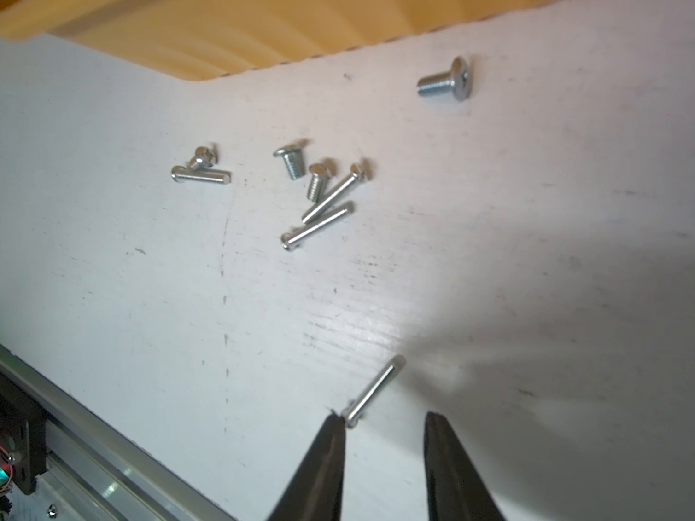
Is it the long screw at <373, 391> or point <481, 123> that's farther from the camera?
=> the long screw at <373, 391>
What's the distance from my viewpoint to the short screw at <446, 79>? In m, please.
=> about 0.095m
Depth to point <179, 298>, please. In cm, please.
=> about 17.7cm
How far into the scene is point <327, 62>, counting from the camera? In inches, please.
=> about 4.7in
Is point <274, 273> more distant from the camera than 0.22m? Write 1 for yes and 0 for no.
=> 0
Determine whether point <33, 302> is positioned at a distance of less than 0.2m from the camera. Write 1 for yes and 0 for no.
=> 0
